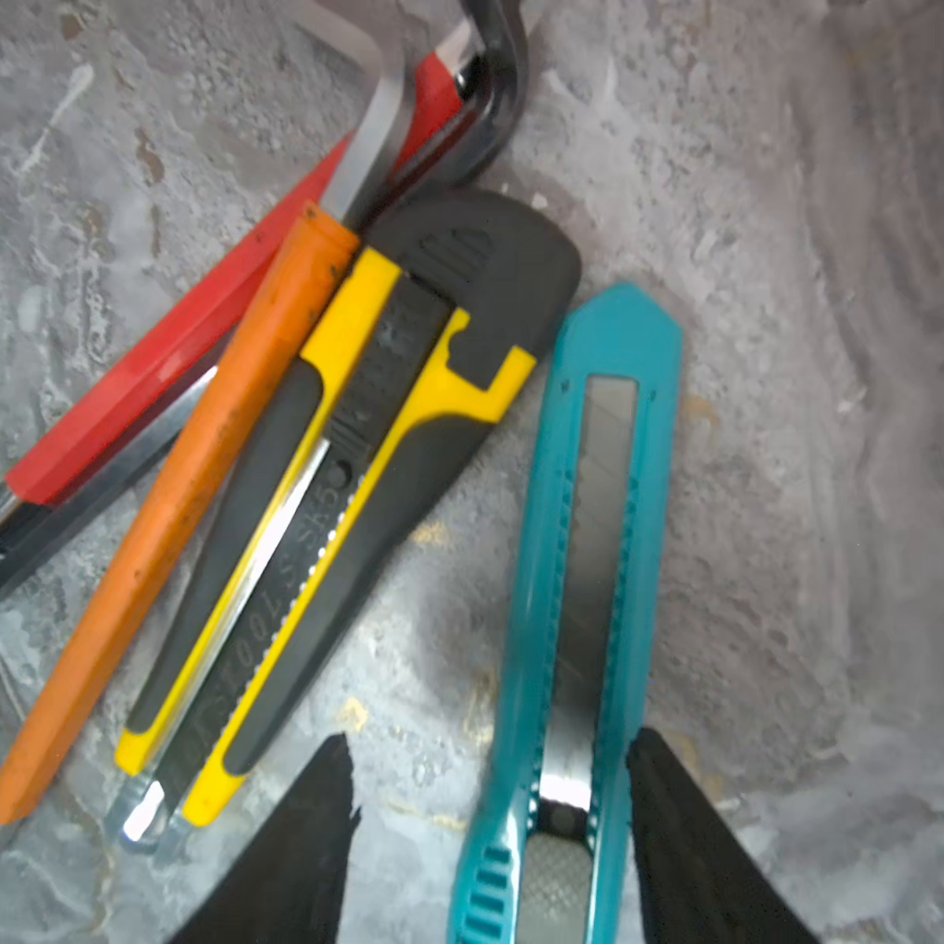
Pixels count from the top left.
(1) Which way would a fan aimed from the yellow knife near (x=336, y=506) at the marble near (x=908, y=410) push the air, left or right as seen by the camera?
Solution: right
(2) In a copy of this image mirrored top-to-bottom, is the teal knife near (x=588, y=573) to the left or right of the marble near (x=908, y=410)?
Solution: left
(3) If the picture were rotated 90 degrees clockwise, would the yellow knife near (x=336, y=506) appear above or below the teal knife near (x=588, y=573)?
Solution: above
